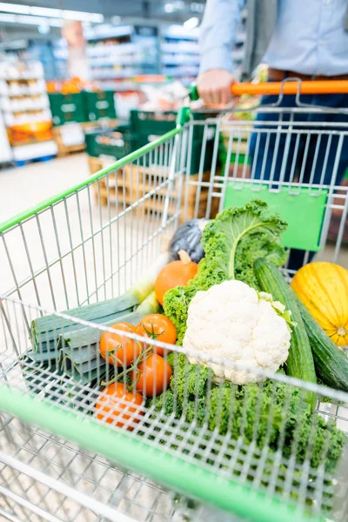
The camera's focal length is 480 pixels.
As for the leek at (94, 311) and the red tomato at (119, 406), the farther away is the leek.
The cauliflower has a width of 17.0 cm.
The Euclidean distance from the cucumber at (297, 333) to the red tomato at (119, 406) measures 32.1 cm.
